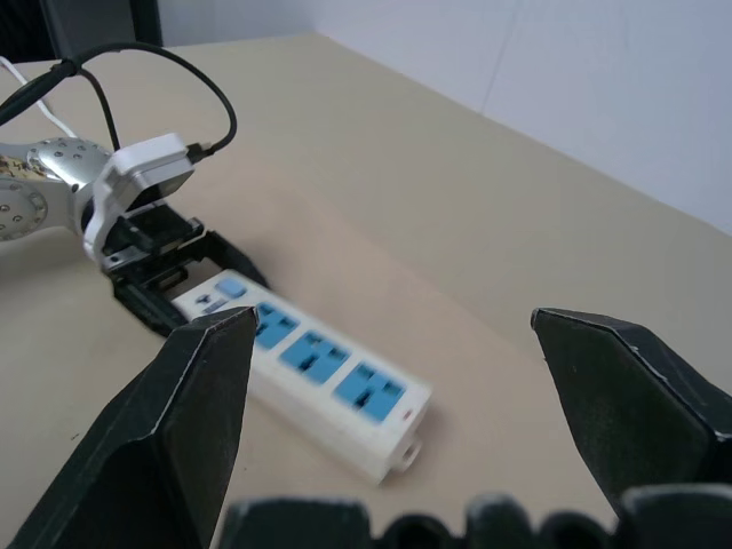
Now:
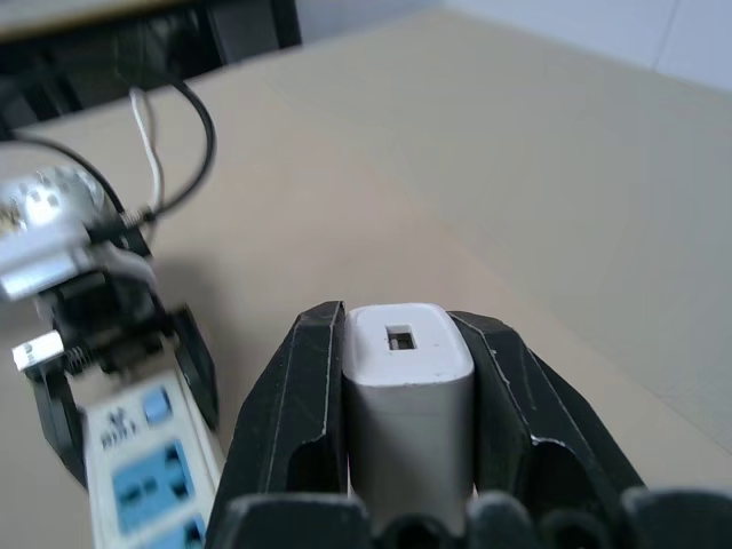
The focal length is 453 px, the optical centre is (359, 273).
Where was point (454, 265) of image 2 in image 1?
[359, 235]
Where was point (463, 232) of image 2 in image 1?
[362, 212]
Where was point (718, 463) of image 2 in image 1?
[536, 350]
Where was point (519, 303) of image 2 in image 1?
[410, 261]
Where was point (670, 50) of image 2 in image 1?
[490, 101]
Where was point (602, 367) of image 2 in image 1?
[467, 300]
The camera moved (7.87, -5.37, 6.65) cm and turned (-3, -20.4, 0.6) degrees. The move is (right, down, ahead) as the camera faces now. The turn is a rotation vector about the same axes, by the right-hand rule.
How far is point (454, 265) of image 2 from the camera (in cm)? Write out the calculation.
Match in image 1: (359, 235)
Lens distortion: small
Corrected for the turn = (359, 235) rotated by (3, 20.4, -0.6) degrees = (527, 206)
Disparity in x = 527 - 454 = 73 px
Pixels from centre = 527 - 359 = 168 px
Depth = (focal length · move right - pixels from centre · move ahead) / disparity = (453 · 7.87 - 168 · 6.65) / 73 = (3565.11 - 1117.2) / 73 = 2447.91 / 73 = 33.5 cm
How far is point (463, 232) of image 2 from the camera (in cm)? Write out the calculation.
Match in image 1: (362, 212)
Lens distortion: small
Corrected for the turn = (362, 212) rotated by (3, 20.4, -0.6) degrees = (531, 181)
Disparity in x = 531 - 463 = 68 px
Pixels from centre = 531 - 359 = 172 px
Depth = (focal length · move right - pixels from centre · move ahead) / disparity = (453 · 7.87 - 172 · 6.65) / 68 = (3565.11 - 1143.8) / 68 = 2421.31 / 68 = 35.6 cm
